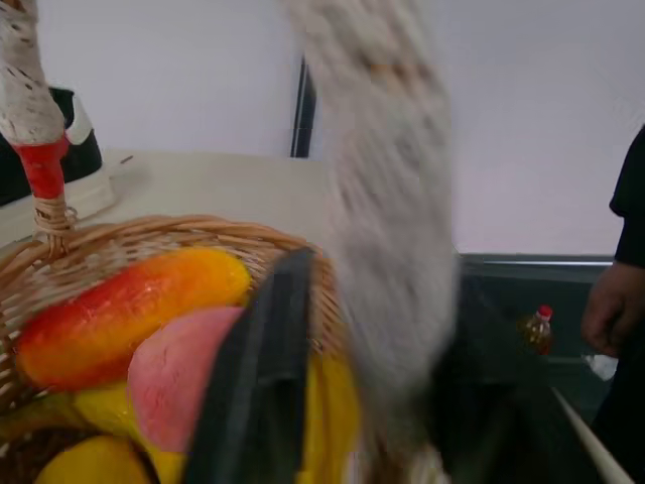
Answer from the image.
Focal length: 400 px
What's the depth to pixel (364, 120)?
0.065 meters
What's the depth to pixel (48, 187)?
0.176 meters
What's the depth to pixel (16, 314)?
0.190 meters
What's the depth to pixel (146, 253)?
0.232 meters
